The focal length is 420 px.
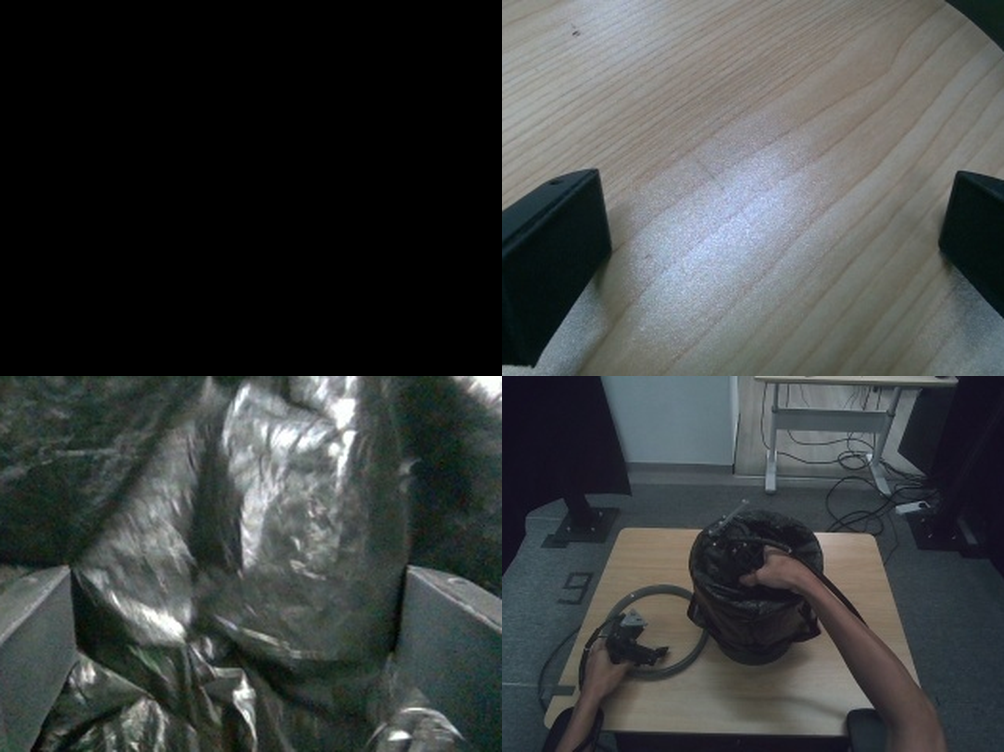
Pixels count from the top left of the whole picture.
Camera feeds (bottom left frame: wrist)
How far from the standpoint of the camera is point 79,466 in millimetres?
88

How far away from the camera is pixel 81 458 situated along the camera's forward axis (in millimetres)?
88

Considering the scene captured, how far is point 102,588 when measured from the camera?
92mm

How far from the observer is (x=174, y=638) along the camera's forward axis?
94 mm

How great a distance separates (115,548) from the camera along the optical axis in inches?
3.62

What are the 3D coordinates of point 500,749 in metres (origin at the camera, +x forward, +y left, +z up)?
(0.074, -0.041, -0.031)

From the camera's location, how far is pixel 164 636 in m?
0.094

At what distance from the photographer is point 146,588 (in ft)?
0.307

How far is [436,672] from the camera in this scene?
9.0cm

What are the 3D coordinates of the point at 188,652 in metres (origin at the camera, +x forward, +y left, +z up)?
(0.095, 0.015, -0.020)
